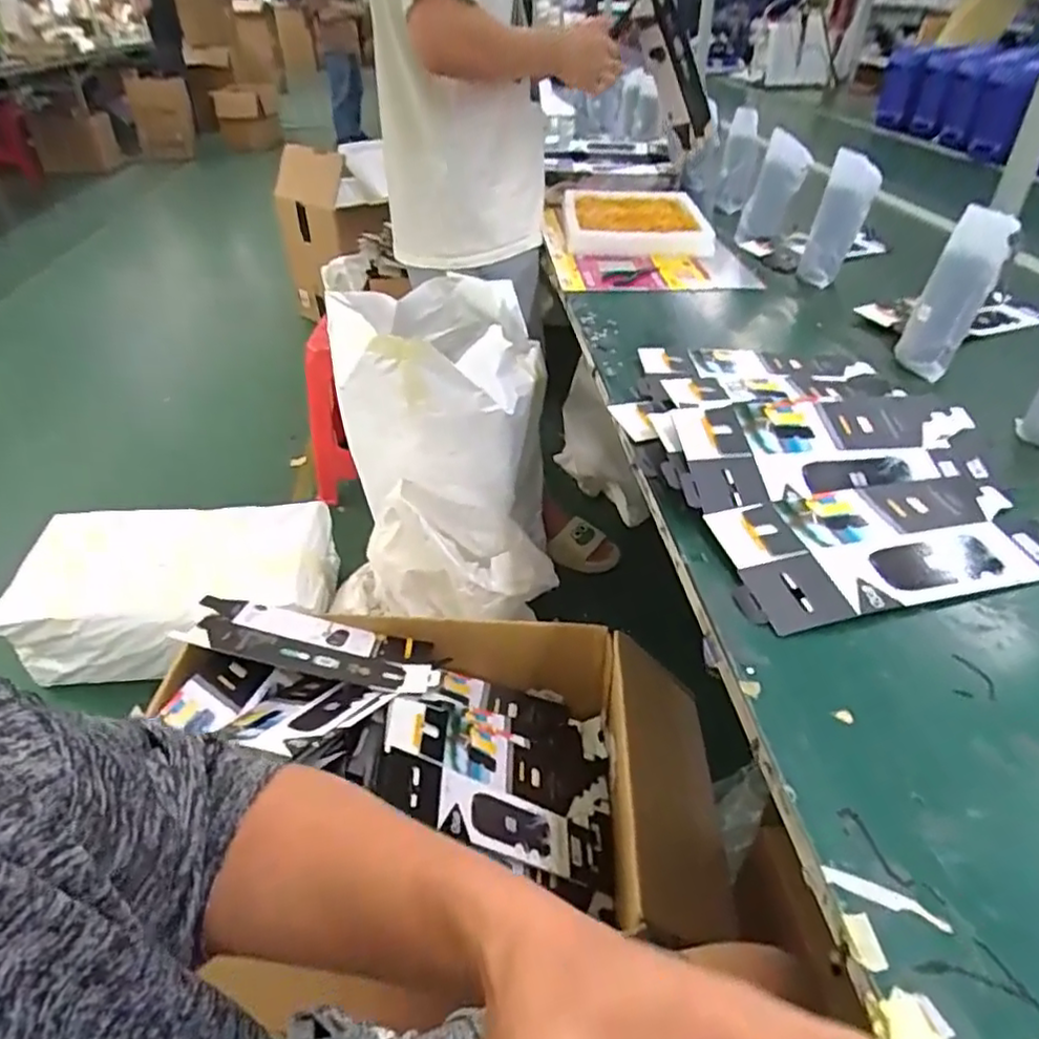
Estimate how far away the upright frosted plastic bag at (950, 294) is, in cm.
90.4
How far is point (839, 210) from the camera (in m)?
1.179
